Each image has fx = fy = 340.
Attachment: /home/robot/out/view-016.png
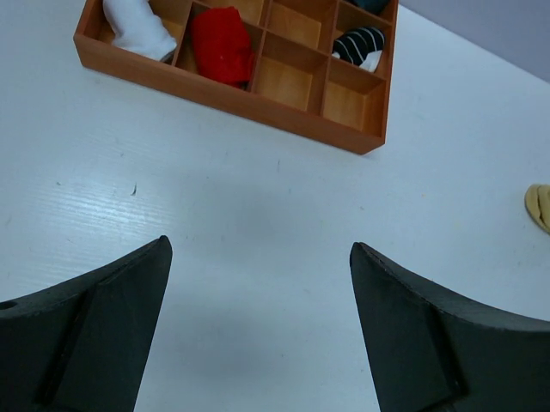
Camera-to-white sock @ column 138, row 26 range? ~32 centimetres
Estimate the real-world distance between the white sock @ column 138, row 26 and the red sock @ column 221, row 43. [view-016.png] ~8 centimetres
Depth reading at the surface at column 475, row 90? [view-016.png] ~55 centimetres
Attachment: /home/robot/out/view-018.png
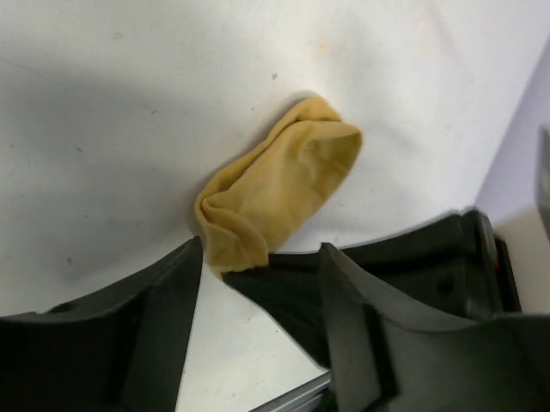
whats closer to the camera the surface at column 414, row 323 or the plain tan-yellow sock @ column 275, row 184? The surface at column 414, row 323
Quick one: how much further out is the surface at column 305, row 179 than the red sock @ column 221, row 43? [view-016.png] ~7 centimetres
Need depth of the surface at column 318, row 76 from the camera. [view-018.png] ~22 centimetres
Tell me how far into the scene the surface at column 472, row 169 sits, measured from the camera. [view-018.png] ~54 centimetres
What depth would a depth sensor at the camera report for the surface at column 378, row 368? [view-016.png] ~11 centimetres
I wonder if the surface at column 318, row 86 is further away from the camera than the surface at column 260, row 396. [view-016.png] Yes
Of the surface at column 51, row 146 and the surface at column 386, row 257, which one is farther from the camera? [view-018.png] The surface at column 386, row 257
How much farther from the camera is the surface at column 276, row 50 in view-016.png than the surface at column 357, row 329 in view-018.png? 33 centimetres
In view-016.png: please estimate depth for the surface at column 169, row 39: ~34 centimetres
